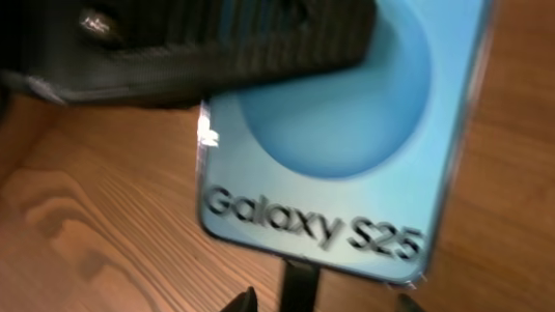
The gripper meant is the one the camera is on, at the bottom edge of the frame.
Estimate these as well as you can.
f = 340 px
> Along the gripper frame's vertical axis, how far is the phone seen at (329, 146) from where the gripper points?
up: 44 millimetres
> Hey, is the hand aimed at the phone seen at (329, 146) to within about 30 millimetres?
nope
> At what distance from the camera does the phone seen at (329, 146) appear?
86 millimetres
